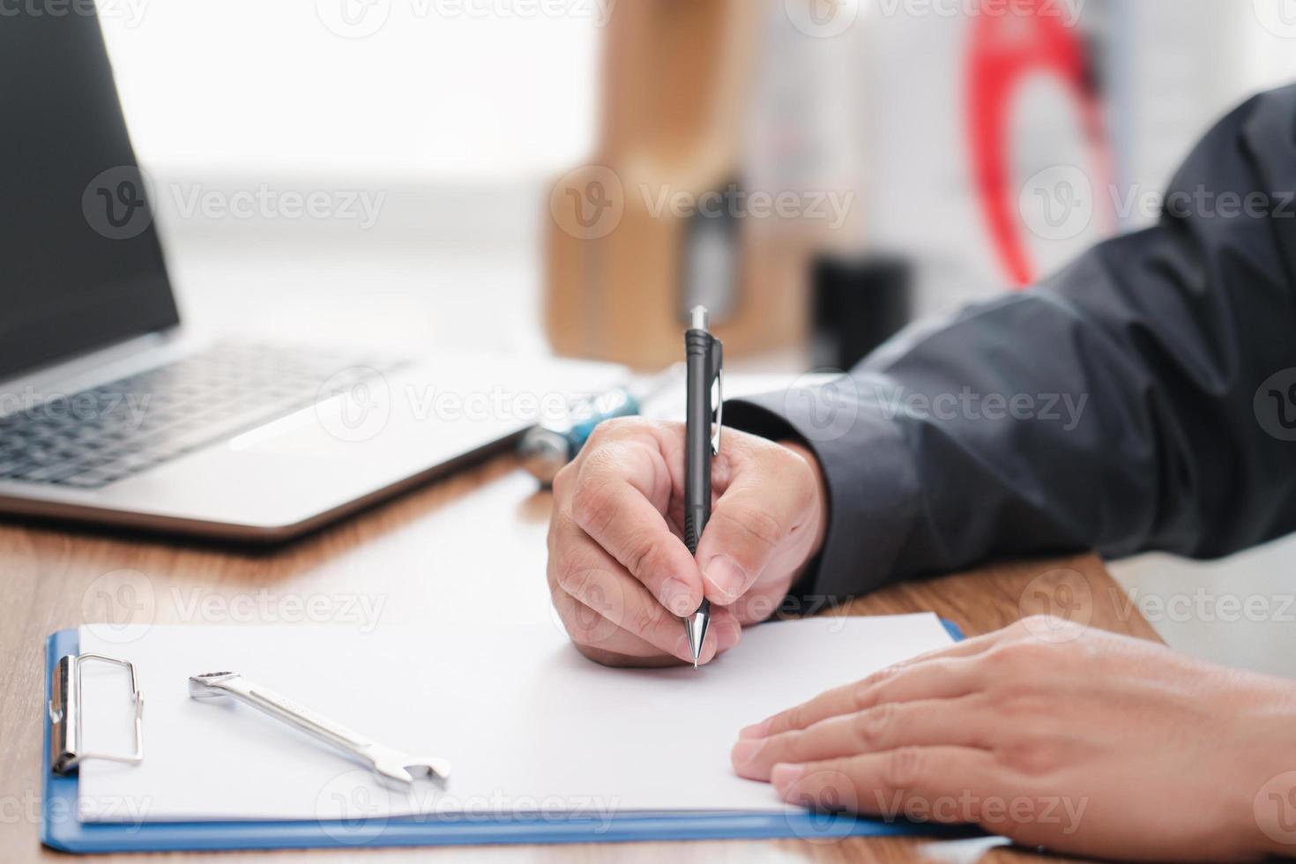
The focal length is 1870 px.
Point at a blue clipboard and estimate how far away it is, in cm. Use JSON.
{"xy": [422, 830], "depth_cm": 59.8}
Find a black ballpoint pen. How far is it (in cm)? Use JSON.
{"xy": [700, 451], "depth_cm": 75.4}
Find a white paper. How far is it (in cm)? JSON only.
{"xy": [462, 719], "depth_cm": 66.8}
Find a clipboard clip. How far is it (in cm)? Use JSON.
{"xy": [74, 710], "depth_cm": 64.9}
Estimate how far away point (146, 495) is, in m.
0.829
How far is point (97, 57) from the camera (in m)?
0.937
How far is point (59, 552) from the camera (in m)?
0.815
